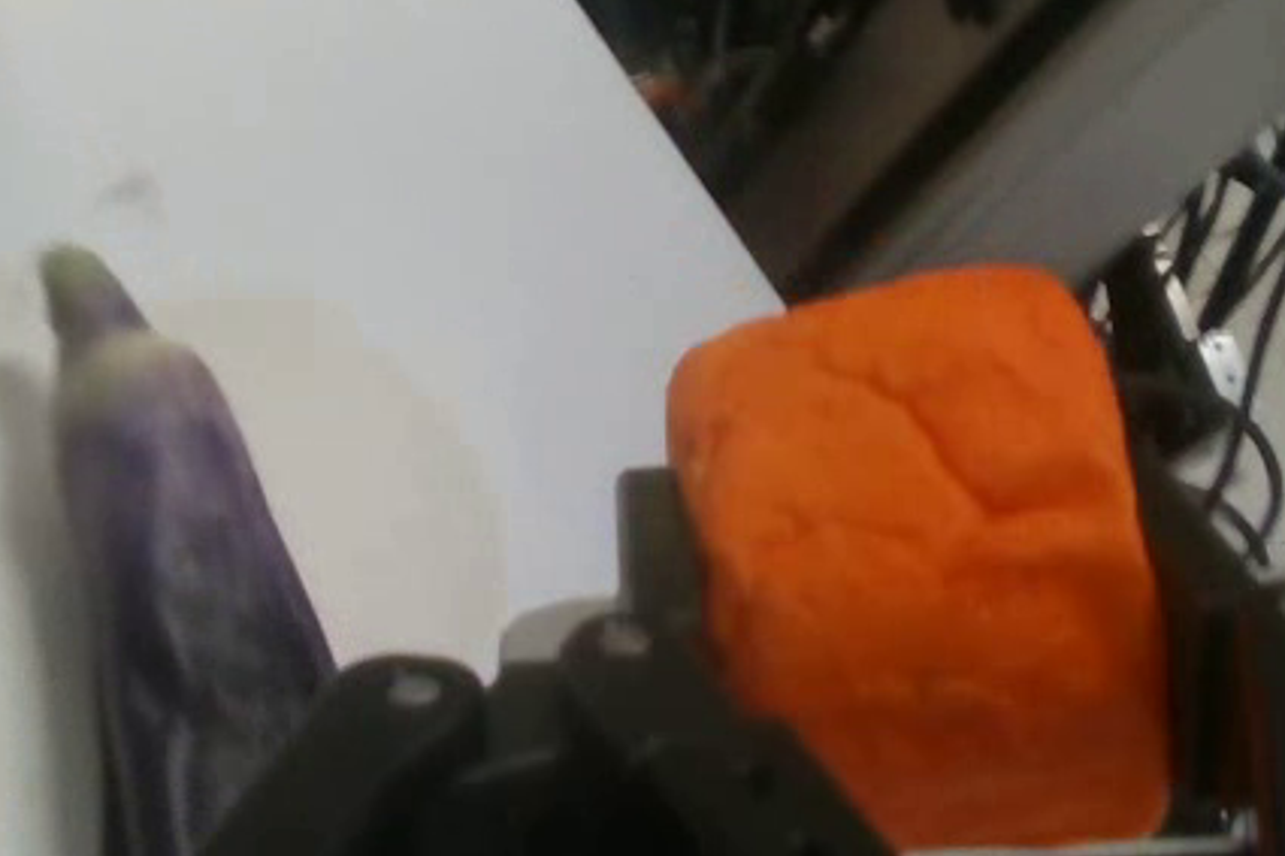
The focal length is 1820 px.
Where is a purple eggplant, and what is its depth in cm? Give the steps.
Position in the image: (210, 642)
Edge pixels: (86, 588), (290, 564)
Size in the image = √((290 − 86)² + (588 − 564)²) = 205 px
Physical size ≈ 2.8 cm
Depth = focal length × physical size ÷ size in the image = 1820 × 2.8 ÷ 205 = 24.9 cm
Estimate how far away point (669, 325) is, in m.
0.353
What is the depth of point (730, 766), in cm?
11.4
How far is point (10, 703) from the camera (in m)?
0.269
